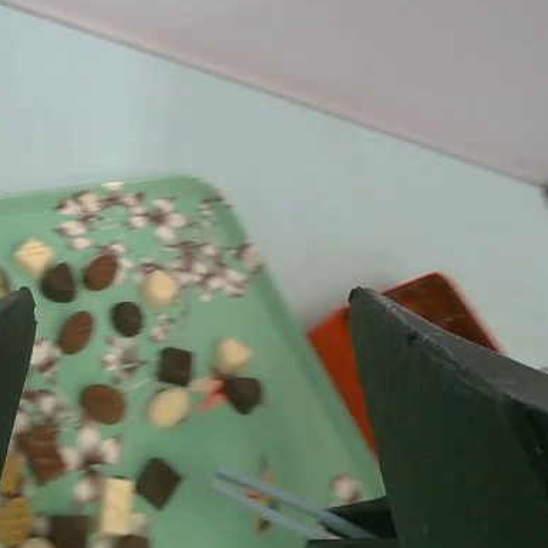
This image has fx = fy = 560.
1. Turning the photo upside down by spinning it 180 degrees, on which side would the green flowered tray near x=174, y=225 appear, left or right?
right
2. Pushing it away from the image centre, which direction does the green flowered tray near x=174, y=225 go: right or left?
left
